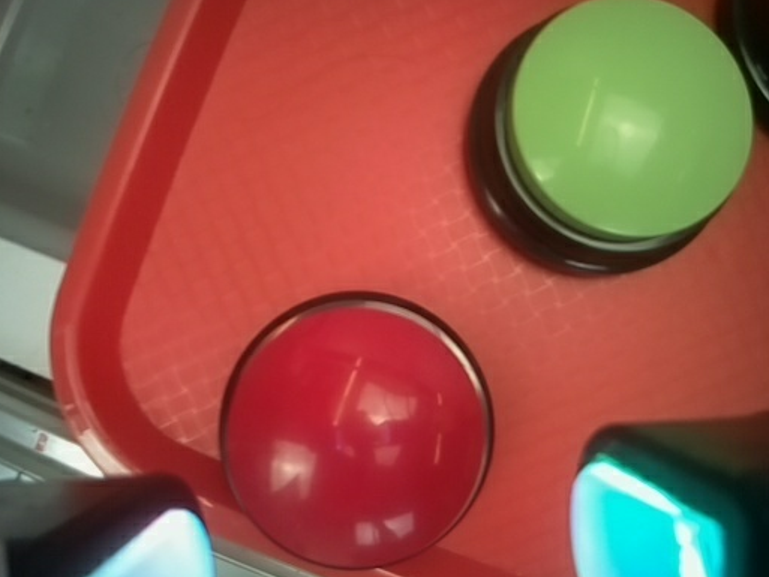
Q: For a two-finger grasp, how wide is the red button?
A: About 7.4 centimetres across.
